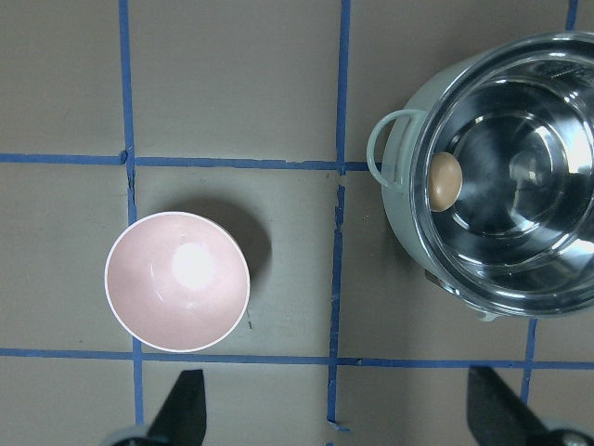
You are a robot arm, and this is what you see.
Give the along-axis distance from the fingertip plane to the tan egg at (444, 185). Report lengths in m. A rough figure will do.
Still 0.26 m.
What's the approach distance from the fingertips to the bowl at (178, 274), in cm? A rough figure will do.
34 cm forward.
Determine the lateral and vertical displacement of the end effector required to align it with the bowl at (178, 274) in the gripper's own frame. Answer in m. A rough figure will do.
Aligning the claw with the bowl at (178, 274) in the gripper's frame takes 0.16 m left and 0.04 m down.
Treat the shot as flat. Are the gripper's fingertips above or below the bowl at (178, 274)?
The gripper's fingertips appear below the bowl at (178, 274) in the shot.
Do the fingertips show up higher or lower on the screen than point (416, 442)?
The fingertips are higher in the 2D image.
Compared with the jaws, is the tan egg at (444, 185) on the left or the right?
I'd say right.
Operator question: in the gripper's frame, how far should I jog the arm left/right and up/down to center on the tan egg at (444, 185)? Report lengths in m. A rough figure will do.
It's 0.12 m right and 0.07 m up in the gripper's frame.
